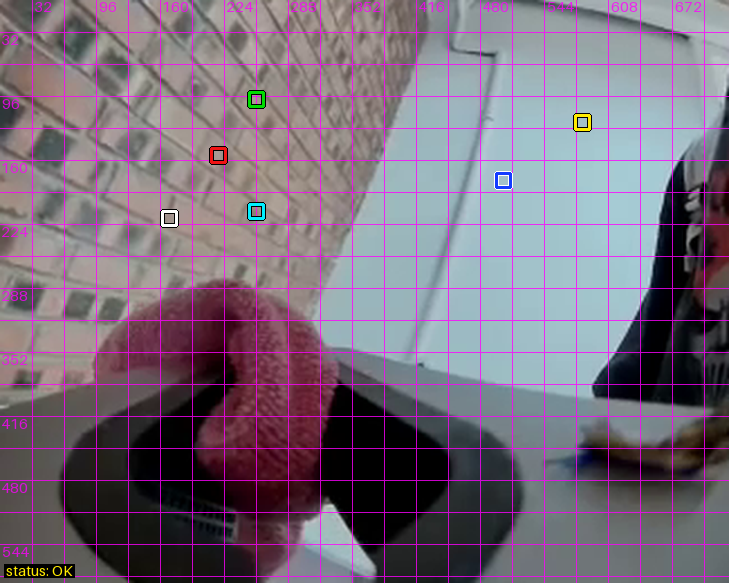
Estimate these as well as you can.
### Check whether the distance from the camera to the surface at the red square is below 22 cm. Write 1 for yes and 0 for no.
0

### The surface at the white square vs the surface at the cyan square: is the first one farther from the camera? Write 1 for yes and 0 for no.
0

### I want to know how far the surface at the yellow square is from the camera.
114.5 cm

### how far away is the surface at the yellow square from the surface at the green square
128.0 cm

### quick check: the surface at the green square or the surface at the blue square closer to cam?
the surface at the green square

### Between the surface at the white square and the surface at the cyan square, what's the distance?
23.9 cm

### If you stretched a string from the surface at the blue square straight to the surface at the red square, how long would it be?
105.4 cm

